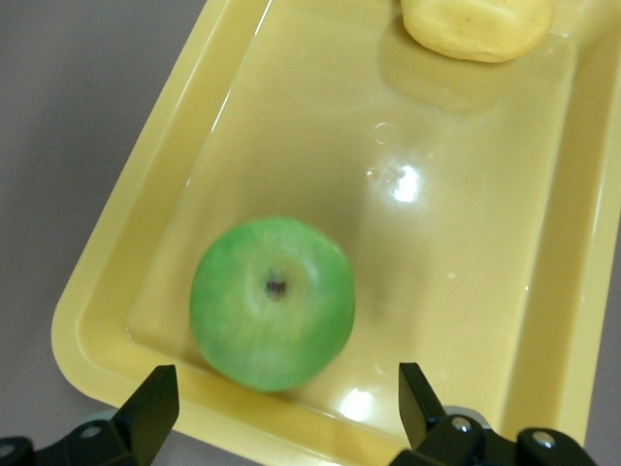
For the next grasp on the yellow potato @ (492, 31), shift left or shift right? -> Right
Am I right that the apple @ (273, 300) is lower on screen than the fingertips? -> No
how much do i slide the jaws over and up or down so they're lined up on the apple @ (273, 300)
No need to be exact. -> Left 0.00 m / up 0.04 m
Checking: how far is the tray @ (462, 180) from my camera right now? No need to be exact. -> 0.23 m
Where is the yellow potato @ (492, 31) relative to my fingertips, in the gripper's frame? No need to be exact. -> Right 0.12 m / up 0.17 m / forward 0.08 m
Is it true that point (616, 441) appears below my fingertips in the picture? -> Yes
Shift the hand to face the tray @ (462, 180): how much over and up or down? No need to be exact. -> Right 0.10 m / up 0.08 m
